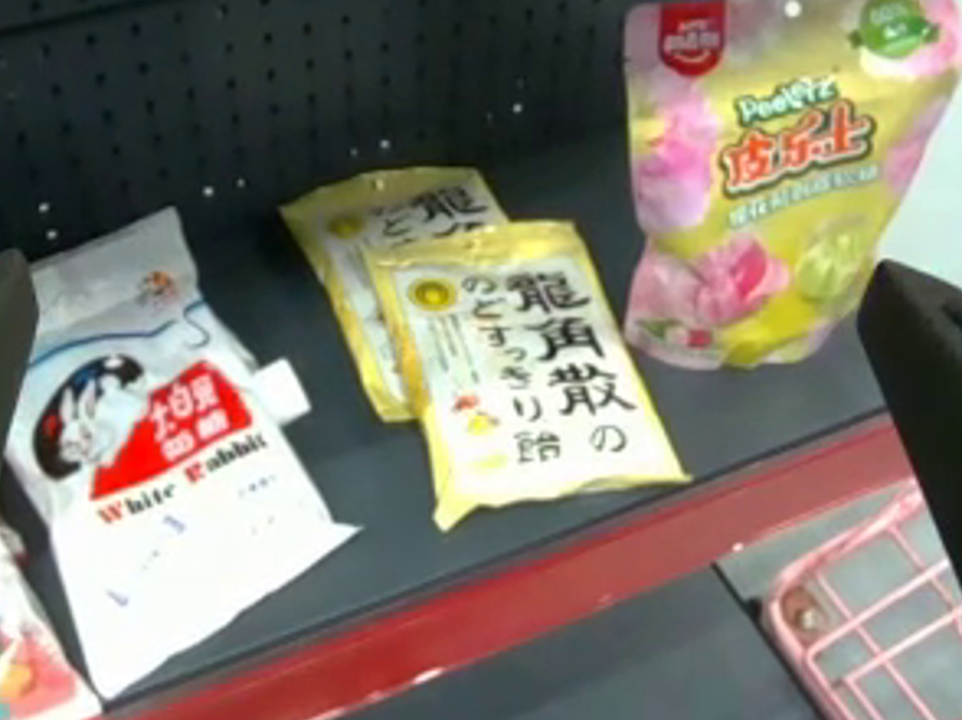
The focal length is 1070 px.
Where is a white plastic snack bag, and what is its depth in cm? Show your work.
Location: (148, 450)
Edges: (36, 503), (252, 381)
Size in the image = √((252 − 36)² + (503 − 381)²) = 248 px
Real size ≈ 11.9 cm
Depth = focal length × real size / size in the image = 1070 × 11.9 / 248 = 51.3 cm
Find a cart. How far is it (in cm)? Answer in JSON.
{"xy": [911, 715], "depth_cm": 94.1}
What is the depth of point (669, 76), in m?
0.514
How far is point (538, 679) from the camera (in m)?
0.896
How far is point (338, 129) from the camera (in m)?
0.668
